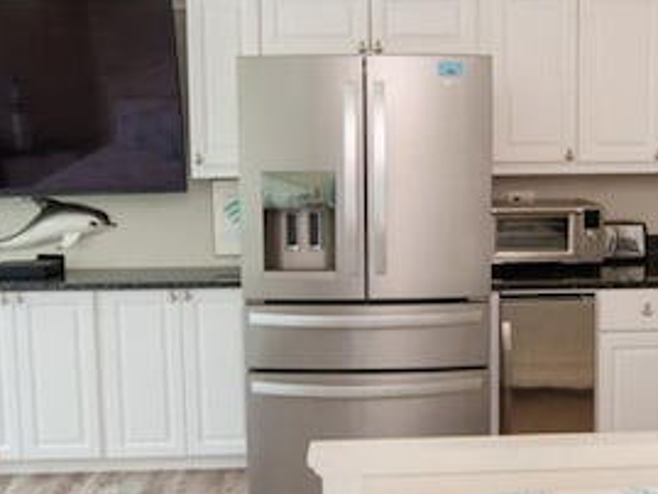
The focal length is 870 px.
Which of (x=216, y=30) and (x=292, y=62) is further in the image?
(x=216, y=30)

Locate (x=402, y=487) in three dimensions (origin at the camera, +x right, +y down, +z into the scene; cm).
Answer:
(16, 50, 182)

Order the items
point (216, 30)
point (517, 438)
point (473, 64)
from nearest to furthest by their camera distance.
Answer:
1. point (517, 438)
2. point (473, 64)
3. point (216, 30)

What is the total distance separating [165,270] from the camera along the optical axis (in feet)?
14.4

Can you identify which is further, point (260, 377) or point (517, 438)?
point (260, 377)

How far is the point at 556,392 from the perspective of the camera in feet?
11.3

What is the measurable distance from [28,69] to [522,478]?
10.6 ft

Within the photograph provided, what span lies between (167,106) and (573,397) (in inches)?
87.9

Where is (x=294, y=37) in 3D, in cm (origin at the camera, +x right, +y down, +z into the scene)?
(-13, -92, 396)

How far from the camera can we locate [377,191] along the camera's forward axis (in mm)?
3302

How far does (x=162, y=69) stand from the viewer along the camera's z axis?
13.6 ft

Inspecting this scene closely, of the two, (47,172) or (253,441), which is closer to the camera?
(253,441)

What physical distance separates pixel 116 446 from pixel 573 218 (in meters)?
2.28

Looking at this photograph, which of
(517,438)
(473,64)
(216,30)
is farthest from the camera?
(216,30)

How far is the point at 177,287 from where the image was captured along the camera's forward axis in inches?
158

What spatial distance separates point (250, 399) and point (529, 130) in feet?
5.45

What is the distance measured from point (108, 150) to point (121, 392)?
3.61ft

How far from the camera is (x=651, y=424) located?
3.47 m

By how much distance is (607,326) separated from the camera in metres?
3.45

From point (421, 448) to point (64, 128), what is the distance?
116 inches

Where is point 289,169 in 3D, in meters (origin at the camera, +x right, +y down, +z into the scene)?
(-0.13, -0.29, 3.38)

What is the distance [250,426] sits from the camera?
3504 mm

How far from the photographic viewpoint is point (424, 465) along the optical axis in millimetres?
1808
